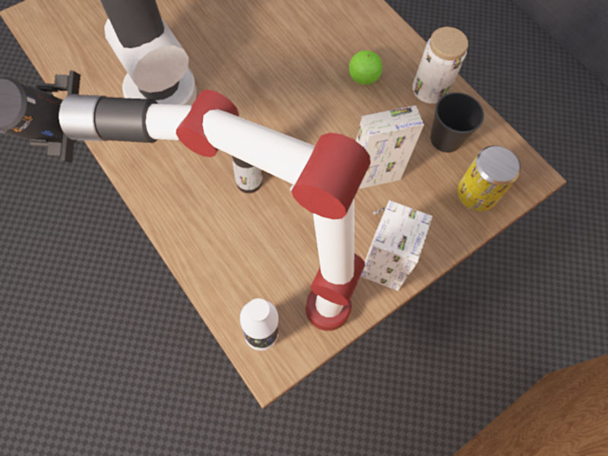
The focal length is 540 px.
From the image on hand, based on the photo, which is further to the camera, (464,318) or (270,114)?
(464,318)

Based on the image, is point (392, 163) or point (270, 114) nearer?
point (392, 163)

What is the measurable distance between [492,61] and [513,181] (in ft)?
3.901

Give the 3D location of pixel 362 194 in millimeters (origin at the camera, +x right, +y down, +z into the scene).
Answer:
(105, -60, 980)

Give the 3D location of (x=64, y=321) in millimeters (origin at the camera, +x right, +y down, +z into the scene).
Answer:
(-653, 257, 1487)

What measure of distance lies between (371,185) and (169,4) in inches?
22.85

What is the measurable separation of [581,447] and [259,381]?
49.3 centimetres

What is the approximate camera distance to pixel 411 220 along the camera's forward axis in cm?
80.4

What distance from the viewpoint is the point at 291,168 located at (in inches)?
20.37

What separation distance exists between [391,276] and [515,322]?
838 millimetres

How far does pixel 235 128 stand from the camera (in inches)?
23.19

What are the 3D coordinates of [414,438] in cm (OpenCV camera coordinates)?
(28.6, 54.3, 140.6)

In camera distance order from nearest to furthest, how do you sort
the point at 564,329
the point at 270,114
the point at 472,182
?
the point at 472,182
the point at 270,114
the point at 564,329

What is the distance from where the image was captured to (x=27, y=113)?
2.138 ft

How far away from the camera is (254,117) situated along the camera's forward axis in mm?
1036

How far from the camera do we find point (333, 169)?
0.479 meters

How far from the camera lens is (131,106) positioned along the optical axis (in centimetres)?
65.6

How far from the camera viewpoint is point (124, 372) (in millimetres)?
1441

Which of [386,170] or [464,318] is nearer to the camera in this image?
[386,170]

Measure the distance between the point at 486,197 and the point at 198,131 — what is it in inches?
20.68

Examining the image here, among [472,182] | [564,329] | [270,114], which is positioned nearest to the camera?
[472,182]

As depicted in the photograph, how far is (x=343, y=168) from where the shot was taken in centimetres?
48.2

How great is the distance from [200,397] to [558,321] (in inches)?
40.11
